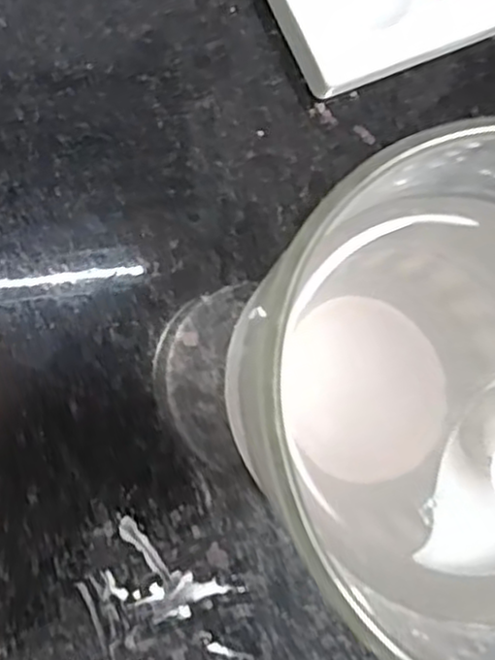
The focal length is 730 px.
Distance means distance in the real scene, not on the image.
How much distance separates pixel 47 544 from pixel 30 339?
0.045m

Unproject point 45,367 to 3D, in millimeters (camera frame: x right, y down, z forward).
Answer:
(-47, 8, 172)

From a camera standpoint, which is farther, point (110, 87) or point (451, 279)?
point (110, 87)

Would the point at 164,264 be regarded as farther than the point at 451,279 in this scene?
Yes

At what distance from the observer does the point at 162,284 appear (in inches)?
6.98

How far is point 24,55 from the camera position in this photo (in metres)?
0.174

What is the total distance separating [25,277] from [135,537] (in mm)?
63

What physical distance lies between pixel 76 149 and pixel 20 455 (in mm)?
73

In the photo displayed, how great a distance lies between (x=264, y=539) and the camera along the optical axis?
7.04 inches

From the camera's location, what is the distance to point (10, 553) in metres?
0.168

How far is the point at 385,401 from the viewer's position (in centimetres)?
16.0

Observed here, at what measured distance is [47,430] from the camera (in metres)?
0.171

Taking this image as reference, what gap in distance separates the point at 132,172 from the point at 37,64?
0.038 m

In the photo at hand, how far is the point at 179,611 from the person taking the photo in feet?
0.572

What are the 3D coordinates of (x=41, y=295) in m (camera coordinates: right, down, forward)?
(-0.049, -0.008, 0.172)

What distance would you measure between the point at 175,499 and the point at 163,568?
1.4cm

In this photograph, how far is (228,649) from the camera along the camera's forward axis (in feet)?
0.577

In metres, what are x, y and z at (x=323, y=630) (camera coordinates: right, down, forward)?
(0.015, 0.063, 0.180)

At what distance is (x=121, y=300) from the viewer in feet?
0.574

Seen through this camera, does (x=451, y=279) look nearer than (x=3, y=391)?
Yes
